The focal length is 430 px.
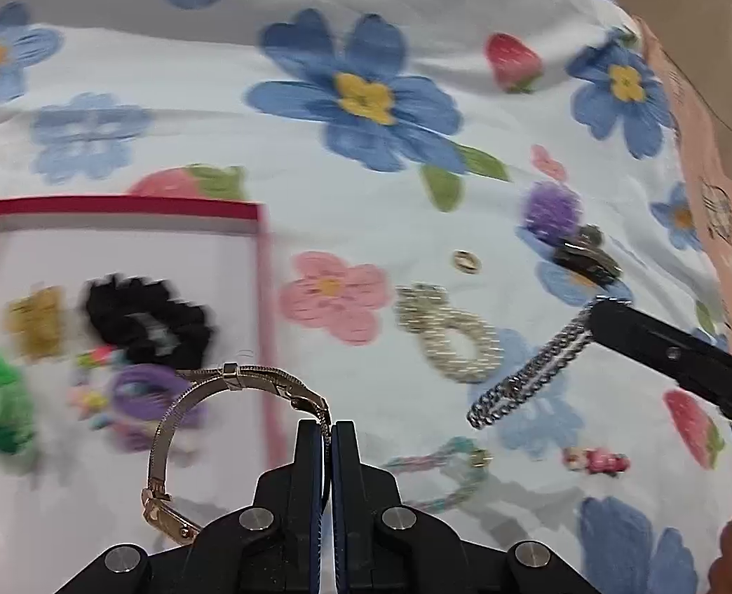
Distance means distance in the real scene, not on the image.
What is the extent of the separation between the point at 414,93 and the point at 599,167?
35.7 centimetres

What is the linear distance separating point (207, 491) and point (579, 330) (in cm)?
18.7

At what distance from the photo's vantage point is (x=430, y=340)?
11.79 inches

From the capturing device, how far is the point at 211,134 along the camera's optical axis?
35.2 centimetres

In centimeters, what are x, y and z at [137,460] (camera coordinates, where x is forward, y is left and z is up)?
(18.3, 11.4, -8.1)

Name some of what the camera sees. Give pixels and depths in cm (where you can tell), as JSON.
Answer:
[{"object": "pearl bracelet", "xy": [449, 333]}, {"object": "dark hair clip", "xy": [587, 259], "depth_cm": 44.4}, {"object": "gold ring", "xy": [468, 261]}, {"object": "gold mesh watch", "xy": [202, 403]}, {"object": "pastel bead bracelet", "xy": [441, 473]}, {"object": "chain", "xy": [532, 375]}]

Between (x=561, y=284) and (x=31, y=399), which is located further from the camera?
(x=561, y=284)

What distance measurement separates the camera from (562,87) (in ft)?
2.064

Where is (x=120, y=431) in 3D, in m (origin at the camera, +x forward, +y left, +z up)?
(0.189, 0.125, -0.069)

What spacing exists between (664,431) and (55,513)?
47.7 cm

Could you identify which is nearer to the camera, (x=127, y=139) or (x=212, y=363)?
(x=212, y=363)

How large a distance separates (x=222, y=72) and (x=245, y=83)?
0.094 feet

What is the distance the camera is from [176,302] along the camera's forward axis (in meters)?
0.235

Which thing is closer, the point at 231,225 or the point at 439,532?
the point at 439,532

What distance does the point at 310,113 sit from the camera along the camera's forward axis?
42.4cm

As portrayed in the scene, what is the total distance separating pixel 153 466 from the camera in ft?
0.387

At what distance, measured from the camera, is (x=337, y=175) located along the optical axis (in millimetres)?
378

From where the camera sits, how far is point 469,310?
333 millimetres
